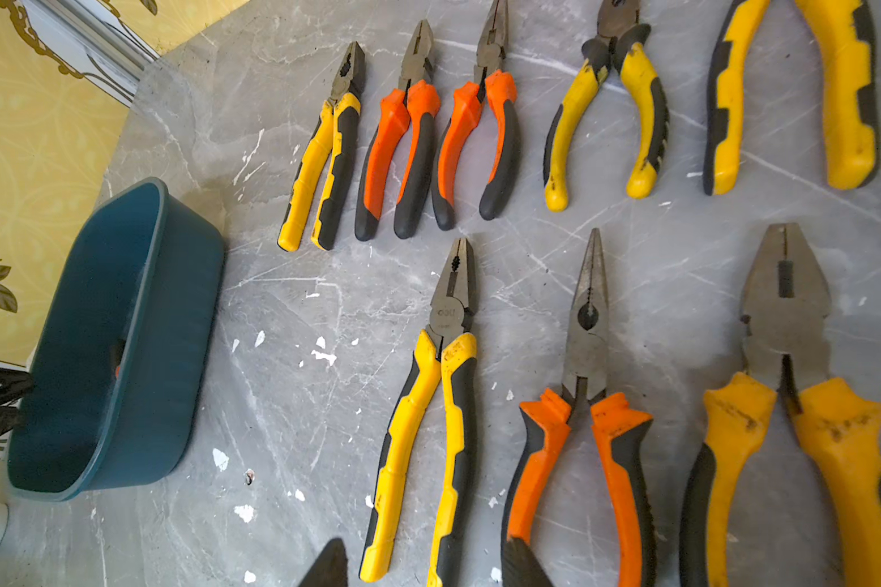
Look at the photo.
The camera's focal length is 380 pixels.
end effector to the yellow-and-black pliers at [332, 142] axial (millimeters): 288
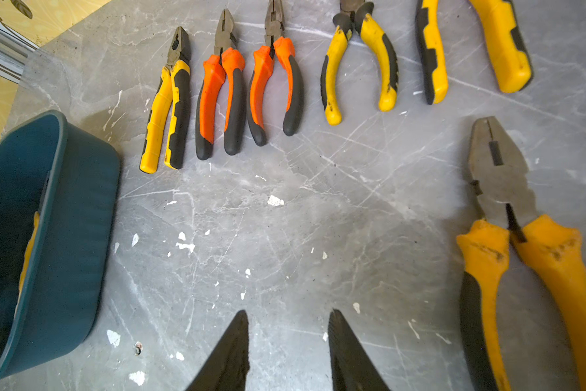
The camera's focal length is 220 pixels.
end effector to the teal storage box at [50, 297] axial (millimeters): 69
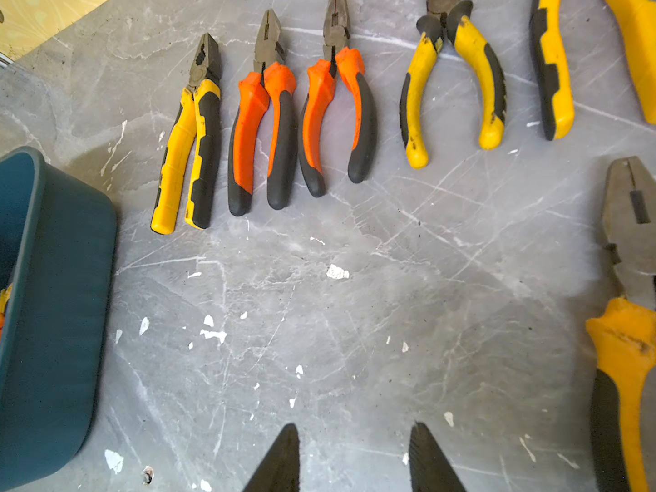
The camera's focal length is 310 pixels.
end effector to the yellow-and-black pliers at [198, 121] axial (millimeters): 211
